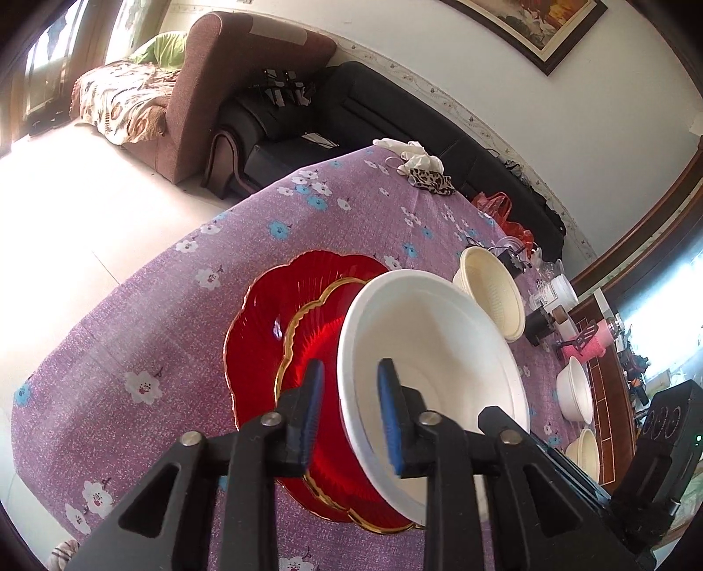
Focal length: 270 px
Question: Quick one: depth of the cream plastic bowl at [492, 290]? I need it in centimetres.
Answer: 39.2 centimetres

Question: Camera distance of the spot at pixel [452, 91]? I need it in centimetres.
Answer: 120.5 centimetres

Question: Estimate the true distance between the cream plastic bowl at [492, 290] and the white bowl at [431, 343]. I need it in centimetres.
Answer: 28.0 centimetres

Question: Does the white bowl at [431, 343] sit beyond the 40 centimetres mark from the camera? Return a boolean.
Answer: False

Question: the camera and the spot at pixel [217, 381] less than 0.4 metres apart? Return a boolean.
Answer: True

